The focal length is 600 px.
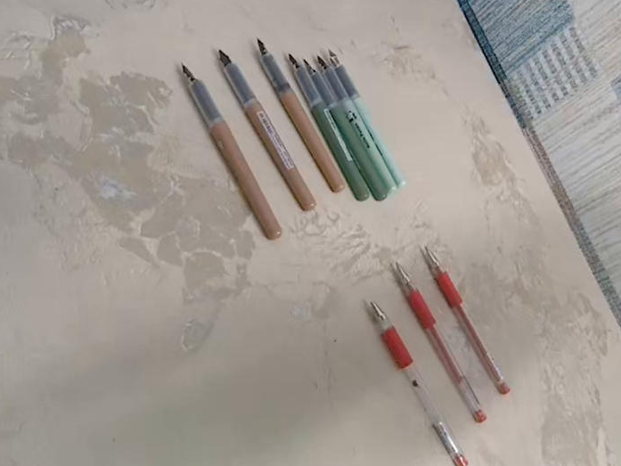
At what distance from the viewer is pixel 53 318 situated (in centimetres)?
31.6

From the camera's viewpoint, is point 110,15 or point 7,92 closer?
point 7,92

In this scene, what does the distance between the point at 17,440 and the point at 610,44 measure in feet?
2.34

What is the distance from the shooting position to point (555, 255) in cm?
66.0

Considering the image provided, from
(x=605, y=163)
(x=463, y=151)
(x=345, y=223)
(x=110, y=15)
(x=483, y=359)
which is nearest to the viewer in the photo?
(x=110, y=15)

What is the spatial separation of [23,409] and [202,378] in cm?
8.9

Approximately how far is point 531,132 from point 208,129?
51.9cm

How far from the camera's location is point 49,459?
28.5 cm

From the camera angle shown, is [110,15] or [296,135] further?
[296,135]

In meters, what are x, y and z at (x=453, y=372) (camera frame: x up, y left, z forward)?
(-0.107, -0.118, 0.469)

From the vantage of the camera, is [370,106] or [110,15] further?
[370,106]

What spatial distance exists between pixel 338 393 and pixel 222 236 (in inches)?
4.80

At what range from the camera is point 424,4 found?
2.333 feet

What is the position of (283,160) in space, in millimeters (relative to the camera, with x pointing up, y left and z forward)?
(46, 16, 449)

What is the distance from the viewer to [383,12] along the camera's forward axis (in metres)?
0.64

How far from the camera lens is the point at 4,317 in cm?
30.3

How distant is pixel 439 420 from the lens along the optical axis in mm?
436

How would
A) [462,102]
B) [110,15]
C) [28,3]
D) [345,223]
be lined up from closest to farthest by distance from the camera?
[28,3], [110,15], [345,223], [462,102]

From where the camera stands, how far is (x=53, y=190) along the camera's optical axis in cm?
34.6

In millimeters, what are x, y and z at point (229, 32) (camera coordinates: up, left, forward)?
(138, 56, 485)

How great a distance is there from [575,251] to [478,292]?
9.05 inches

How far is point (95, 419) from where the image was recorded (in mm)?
304

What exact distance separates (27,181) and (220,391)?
143mm
